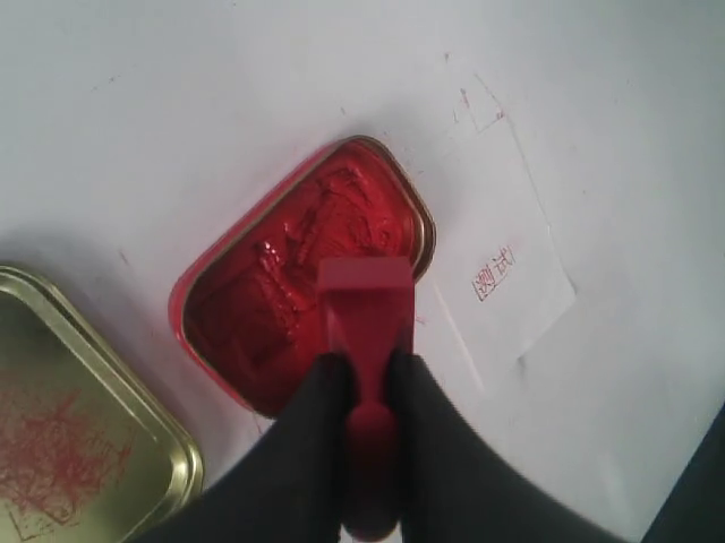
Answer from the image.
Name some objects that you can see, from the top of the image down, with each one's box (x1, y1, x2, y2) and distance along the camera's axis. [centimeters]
1. white paper: [416, 110, 574, 413]; 35.5 cm
2. red ink pad: [169, 137, 435, 416]; 24.7 cm
3. gold metal tin lid: [0, 265, 203, 543]; 22.0 cm

